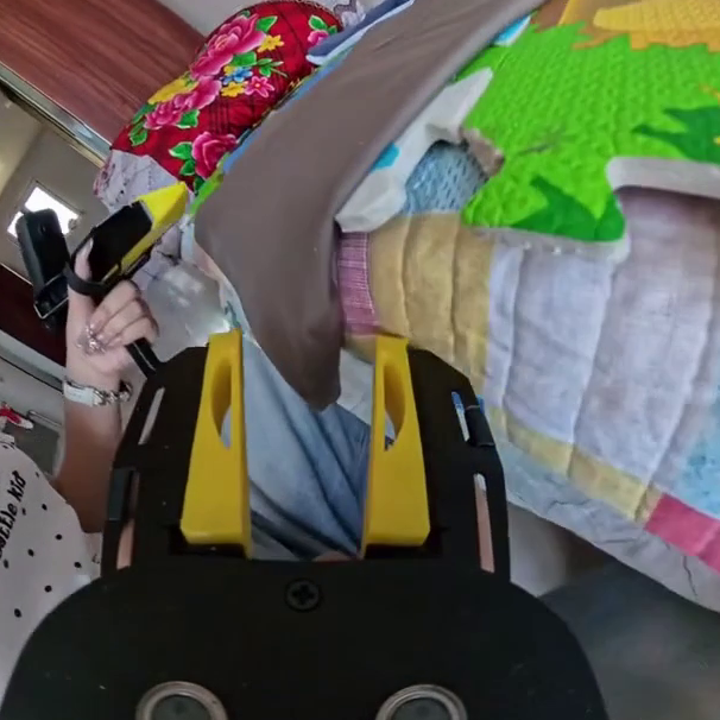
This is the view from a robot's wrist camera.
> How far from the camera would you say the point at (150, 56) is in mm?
959
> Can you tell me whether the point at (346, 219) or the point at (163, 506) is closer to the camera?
point at (163, 506)
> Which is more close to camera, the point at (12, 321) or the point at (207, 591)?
point at (207, 591)
